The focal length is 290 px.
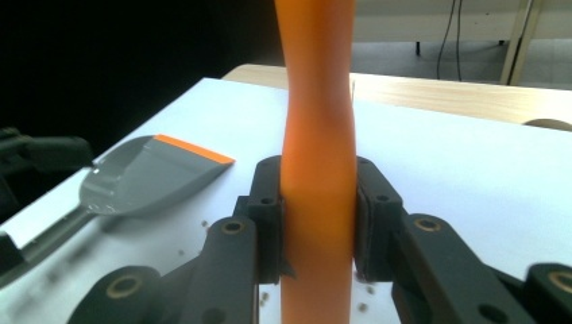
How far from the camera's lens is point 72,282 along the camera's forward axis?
0.30m

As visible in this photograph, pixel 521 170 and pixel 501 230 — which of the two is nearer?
pixel 501 230

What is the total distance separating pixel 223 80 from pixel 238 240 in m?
0.54

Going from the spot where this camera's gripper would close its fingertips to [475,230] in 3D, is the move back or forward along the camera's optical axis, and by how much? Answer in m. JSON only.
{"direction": "forward", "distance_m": 0.118}

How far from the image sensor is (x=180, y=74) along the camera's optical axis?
106.6 centimetres

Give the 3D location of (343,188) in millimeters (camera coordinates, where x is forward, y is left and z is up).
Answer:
(81, -16, -7)

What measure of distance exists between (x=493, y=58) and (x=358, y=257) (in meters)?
1.80

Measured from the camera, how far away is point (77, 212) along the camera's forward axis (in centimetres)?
32.4

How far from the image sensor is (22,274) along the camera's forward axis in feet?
0.94

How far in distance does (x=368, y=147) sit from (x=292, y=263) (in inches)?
10.35

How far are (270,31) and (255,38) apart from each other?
86 mm

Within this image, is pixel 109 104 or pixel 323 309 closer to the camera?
pixel 323 309

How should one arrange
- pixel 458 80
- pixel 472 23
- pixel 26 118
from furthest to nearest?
pixel 458 80, pixel 472 23, pixel 26 118

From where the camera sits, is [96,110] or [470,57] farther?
[470,57]

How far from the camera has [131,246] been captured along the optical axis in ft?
1.03

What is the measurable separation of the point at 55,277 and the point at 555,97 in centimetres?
59.3

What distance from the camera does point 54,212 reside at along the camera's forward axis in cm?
40.4

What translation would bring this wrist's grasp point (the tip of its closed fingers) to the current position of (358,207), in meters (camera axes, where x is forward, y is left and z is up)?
(-0.029, -0.012, -0.005)

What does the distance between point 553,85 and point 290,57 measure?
1668mm

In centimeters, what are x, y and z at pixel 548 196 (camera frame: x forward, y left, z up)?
(23.4, -21.3, -2.7)

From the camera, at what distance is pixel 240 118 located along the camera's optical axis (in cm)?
44.8

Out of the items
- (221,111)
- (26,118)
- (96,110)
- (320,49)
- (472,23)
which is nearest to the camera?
(320,49)

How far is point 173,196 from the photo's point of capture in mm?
330

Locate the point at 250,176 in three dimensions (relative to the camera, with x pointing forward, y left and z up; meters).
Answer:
(0.347, 0.041, -0.016)

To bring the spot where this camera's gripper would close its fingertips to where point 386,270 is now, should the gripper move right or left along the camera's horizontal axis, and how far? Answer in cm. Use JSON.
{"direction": "right", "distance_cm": 1.9}

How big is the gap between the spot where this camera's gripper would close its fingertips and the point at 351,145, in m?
0.03

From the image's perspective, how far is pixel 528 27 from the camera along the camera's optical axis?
3.622 ft
